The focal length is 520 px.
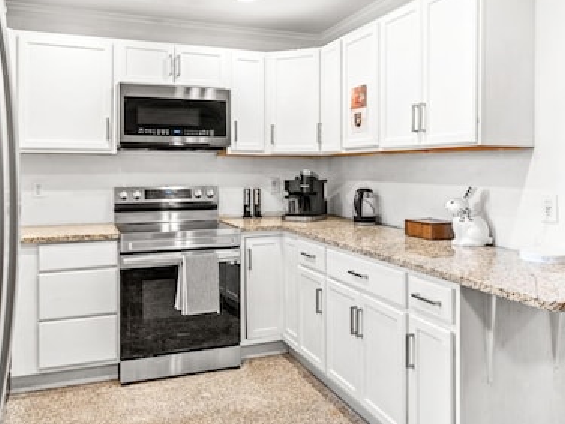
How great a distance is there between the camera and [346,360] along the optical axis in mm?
2801

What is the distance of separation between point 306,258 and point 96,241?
130cm

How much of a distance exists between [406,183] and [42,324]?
2.42 meters

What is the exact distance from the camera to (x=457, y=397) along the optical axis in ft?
6.43

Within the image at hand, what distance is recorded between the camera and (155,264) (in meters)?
3.21

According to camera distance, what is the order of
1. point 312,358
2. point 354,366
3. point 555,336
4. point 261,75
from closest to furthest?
point 555,336 → point 354,366 → point 312,358 → point 261,75

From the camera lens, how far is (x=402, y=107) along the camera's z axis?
2.83 m

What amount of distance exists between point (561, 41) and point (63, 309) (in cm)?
300

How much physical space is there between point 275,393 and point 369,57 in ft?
6.83

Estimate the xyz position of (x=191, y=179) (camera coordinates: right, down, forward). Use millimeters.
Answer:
(-712, -261, 4004)

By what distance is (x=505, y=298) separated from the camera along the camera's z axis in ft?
6.28

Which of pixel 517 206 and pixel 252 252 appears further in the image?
pixel 252 252

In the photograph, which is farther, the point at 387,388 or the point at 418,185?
the point at 418,185

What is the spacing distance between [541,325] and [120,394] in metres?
2.30

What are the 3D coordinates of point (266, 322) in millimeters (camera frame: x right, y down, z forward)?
(-114, 751, 3587)

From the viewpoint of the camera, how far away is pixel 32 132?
3298 millimetres

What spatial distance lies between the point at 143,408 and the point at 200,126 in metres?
1.84

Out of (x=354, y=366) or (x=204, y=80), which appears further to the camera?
(x=204, y=80)

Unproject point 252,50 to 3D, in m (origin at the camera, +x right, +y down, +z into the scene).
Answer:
(-0.25, -1.34, 4.20)

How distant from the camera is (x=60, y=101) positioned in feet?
11.0

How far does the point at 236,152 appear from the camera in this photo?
3800 mm

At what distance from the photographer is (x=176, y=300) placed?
10.7ft

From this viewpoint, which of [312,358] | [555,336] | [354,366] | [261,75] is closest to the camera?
[555,336]
